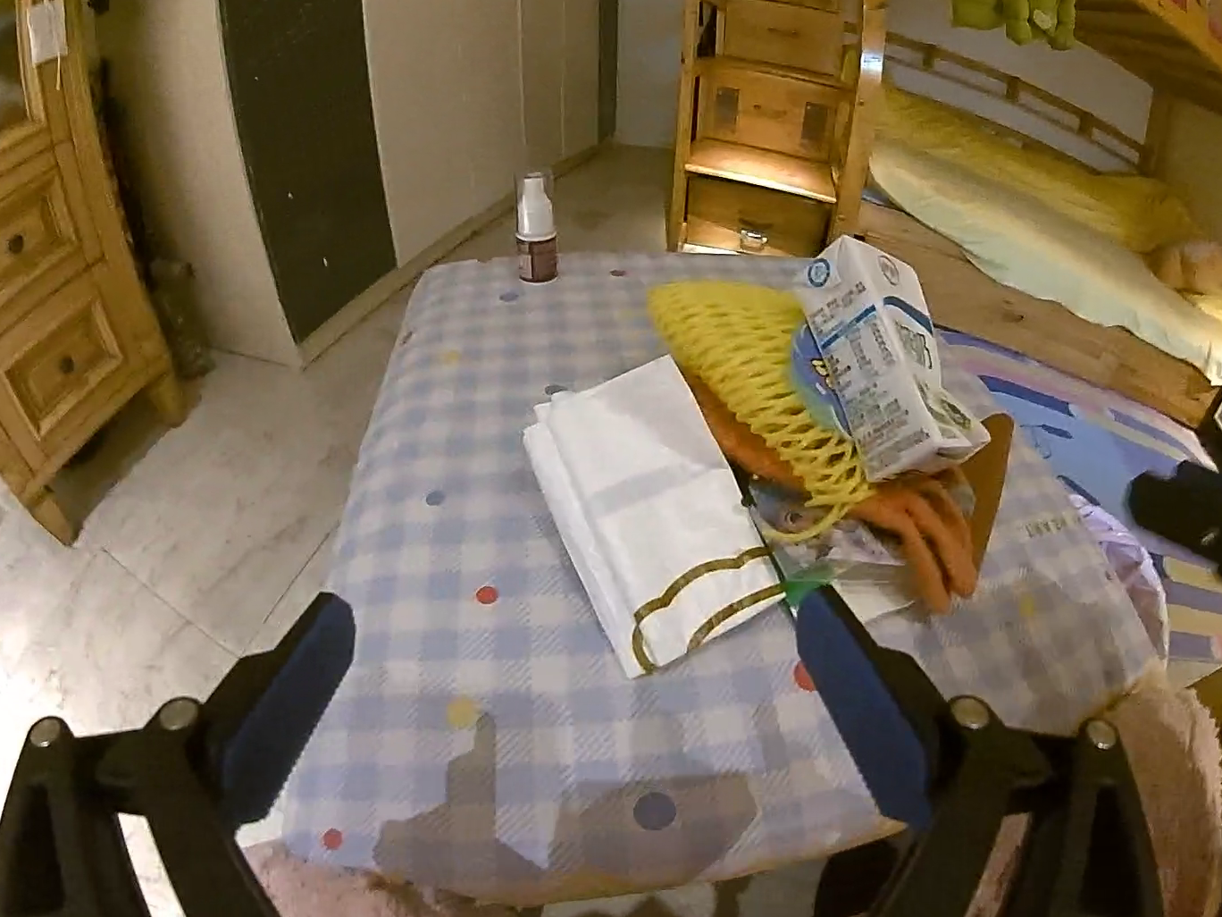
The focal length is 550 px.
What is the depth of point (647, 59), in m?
2.192
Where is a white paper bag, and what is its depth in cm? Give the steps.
Pixel: (648, 507)
Opposite edges: (593, 388), (708, 640)
Size in pixels = sqrt((708 - 593)**2 + (640 - 388)**2) = 277 px
Real size ~ 11.8 cm
Distance from the camera = focal length * real size / size in pixels = 550 * 11.8 / 277 = 23.4 cm
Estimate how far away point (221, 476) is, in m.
0.872
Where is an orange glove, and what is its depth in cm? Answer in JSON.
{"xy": [925, 534], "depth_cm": 20.3}
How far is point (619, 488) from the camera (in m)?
0.227
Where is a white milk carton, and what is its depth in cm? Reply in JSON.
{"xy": [881, 364], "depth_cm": 19.7}
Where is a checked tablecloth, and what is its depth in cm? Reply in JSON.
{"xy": [488, 542], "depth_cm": 25.3}
